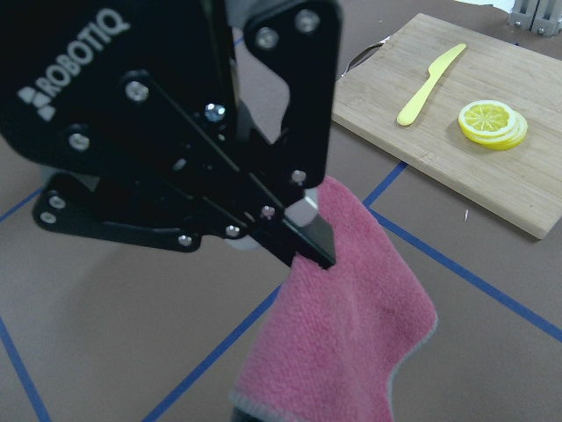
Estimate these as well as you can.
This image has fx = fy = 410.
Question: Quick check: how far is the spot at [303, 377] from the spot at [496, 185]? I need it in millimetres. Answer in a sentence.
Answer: A string stretched from the spot at [303, 377] to the spot at [496, 185] would measure 374 millimetres.

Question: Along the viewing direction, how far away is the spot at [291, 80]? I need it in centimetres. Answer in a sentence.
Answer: The camera is separated from the spot at [291, 80] by 11.7 centimetres.

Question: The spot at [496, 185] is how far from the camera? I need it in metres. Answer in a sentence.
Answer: In this image, the depth of the spot at [496, 185] is roughly 0.435 metres.

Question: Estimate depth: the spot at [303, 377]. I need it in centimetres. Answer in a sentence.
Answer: The distance from the camera to the spot at [303, 377] is 14.7 centimetres.

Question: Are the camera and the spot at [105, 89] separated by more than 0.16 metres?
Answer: no

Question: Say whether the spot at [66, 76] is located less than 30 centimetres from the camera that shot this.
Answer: yes

